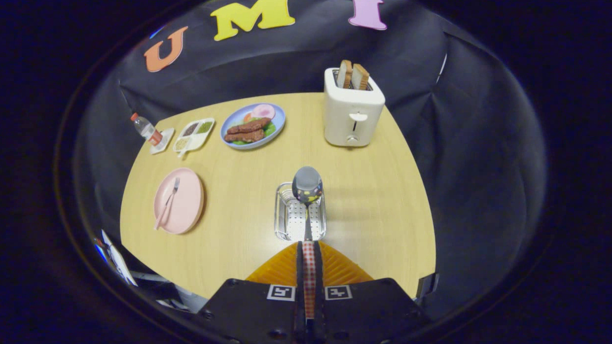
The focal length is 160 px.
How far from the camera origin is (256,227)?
319 mm

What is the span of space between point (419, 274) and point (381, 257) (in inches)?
5.46

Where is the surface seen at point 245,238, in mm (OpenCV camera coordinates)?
(-136, 167, 305)

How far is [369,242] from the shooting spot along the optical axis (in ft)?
0.941

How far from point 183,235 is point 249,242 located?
0.697 ft

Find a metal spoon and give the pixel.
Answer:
[307, 191]

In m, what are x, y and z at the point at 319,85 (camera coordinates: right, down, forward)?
(0.060, -0.460, 0.626)

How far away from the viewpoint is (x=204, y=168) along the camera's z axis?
0.404 metres

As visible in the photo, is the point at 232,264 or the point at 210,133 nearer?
the point at 232,264

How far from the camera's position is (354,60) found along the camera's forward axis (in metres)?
0.483

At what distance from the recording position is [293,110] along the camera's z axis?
505 millimetres

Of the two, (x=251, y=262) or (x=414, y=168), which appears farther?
(x=414, y=168)

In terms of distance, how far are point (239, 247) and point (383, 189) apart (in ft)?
1.217

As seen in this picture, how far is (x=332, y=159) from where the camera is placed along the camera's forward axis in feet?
1.303

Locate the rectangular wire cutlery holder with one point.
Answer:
(286, 216)

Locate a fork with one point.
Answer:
(170, 196)

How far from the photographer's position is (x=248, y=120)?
1.551 ft

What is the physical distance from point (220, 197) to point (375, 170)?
1.323 feet

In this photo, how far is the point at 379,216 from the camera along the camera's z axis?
31.7 cm

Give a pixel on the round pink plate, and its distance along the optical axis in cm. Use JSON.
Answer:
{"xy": [187, 211], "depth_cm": 32.8}

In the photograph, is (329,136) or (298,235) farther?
(329,136)
